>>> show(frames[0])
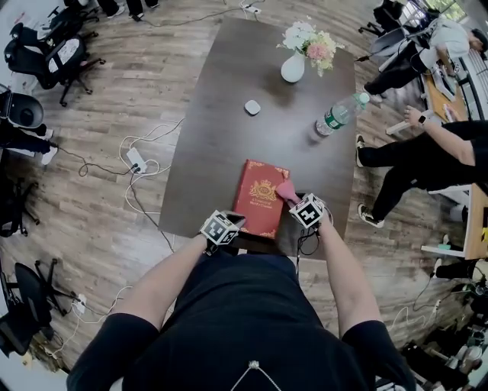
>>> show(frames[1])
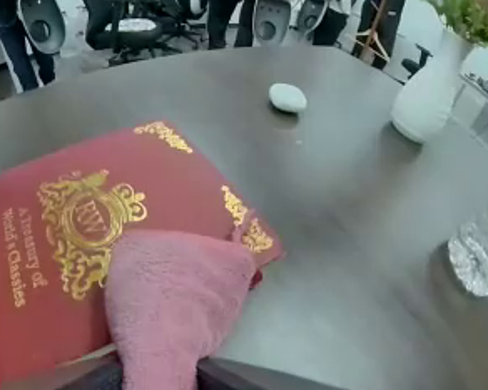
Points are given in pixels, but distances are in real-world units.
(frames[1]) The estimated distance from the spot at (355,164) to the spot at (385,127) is 19 cm.
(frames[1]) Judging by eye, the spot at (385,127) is 47 cm from the camera.
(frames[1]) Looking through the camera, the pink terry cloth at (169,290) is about 8 cm away.
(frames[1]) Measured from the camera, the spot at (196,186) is 18 cm away.
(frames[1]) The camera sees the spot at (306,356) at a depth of 17 cm.
